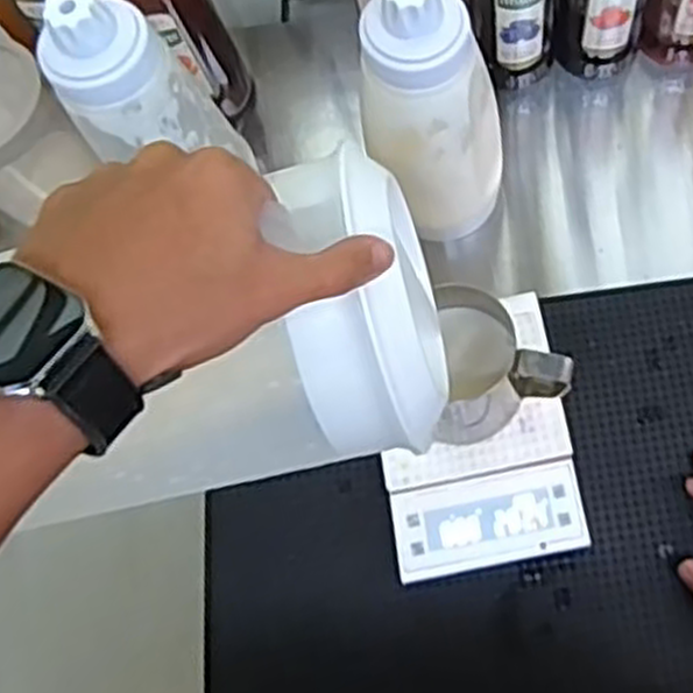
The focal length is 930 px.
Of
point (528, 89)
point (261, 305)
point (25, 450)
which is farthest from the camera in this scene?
point (528, 89)

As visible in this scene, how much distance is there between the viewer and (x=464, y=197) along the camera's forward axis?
67.3 centimetres

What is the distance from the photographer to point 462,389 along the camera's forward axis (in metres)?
0.647

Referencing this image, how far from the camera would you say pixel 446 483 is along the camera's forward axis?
677 millimetres

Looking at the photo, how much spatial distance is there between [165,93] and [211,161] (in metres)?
0.262

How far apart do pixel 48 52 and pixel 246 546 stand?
36.3 centimetres

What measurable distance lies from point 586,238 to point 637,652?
556 millimetres

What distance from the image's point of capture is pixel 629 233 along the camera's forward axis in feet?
3.547

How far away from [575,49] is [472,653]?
46.9 centimetres

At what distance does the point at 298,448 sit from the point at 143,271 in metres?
0.144

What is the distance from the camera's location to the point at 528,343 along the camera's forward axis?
2.263 ft

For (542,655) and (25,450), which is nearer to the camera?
(25,450)

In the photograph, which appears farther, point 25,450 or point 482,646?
point 482,646

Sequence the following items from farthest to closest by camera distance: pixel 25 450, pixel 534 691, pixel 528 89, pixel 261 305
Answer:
pixel 528 89
pixel 534 691
pixel 261 305
pixel 25 450

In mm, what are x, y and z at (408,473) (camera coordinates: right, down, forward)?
(47, 86, 682)

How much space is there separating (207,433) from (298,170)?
12.7 centimetres

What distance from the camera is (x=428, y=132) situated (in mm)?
586

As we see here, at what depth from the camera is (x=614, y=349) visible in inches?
27.77

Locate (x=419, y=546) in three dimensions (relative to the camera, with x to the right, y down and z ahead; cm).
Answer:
(5.5, 13.3, 67.2)

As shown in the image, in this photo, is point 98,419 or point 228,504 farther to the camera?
point 228,504

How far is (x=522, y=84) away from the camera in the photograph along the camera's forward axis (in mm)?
806

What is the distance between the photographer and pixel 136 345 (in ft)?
1.099

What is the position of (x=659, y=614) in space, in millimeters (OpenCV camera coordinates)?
(218, 181, 658)
